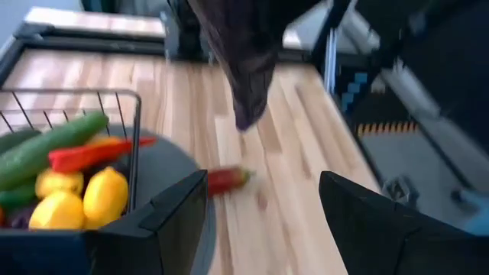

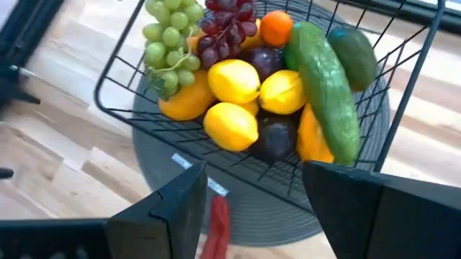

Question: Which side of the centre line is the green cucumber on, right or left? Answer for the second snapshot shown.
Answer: right

